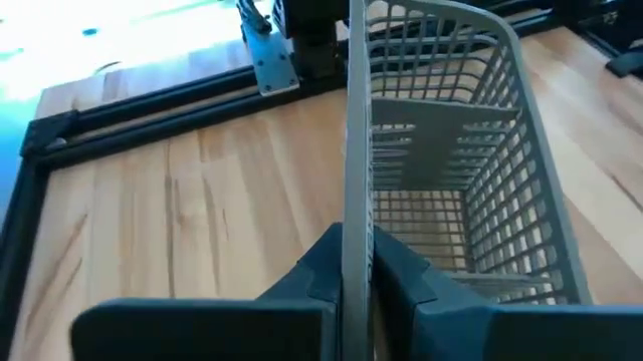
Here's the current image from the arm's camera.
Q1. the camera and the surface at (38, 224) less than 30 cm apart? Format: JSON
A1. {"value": false}

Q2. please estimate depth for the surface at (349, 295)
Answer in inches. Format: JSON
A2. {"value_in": 2.8}

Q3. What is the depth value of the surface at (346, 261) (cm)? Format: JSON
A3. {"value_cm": 7.6}

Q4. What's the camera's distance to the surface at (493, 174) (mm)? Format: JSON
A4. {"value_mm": 199}

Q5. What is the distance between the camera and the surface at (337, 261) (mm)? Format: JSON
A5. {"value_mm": 76}

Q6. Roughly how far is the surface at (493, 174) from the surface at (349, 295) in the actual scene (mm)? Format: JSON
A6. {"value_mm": 164}

